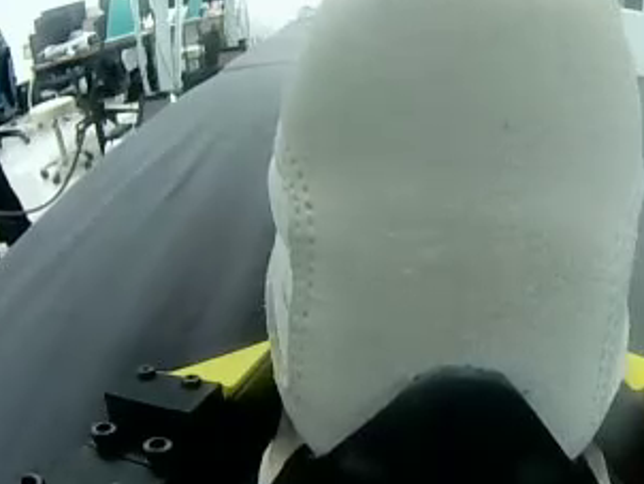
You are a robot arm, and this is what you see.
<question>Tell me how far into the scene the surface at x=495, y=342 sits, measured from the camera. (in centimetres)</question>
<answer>6.0 centimetres</answer>
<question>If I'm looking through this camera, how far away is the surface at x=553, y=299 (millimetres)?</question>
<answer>58 millimetres</answer>
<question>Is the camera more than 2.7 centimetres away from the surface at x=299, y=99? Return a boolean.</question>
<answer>True</answer>
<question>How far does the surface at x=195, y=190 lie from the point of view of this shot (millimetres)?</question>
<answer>283 millimetres</answer>
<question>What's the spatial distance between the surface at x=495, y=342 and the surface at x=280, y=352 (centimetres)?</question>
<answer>3.8 centimetres</answer>
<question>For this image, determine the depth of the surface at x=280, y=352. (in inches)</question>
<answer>3.1 inches</answer>
